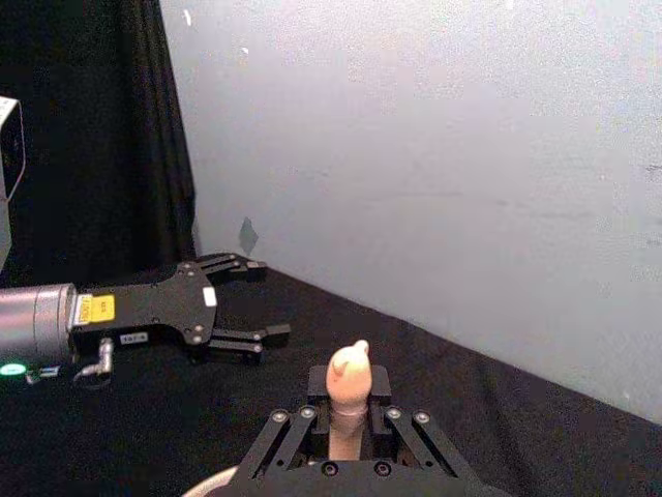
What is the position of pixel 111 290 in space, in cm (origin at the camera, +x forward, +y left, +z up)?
(30.4, 16.3, -3.1)

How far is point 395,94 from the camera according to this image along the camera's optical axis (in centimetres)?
47.9

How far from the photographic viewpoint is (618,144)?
1.098 ft

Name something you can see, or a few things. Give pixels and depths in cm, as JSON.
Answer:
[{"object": "handle", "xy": [349, 380], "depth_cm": 13.8}]

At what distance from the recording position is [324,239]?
0.636 m

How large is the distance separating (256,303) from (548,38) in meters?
0.485

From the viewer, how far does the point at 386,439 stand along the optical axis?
128 mm

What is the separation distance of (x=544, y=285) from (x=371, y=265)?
22.9 centimetres

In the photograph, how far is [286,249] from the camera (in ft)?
2.352

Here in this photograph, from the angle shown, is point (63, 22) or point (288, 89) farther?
point (63, 22)

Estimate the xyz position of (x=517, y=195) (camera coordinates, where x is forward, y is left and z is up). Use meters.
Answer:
(0.405, -0.189, 0.053)

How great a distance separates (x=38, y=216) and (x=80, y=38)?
35.8 centimetres

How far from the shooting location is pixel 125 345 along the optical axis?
0.953 ft

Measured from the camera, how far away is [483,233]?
44.1cm

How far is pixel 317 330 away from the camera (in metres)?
0.531

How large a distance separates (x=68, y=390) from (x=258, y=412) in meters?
0.209

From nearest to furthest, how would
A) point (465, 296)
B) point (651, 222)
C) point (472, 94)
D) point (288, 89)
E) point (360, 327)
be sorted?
point (651, 222), point (472, 94), point (465, 296), point (360, 327), point (288, 89)

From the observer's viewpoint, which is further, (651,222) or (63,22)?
(63,22)
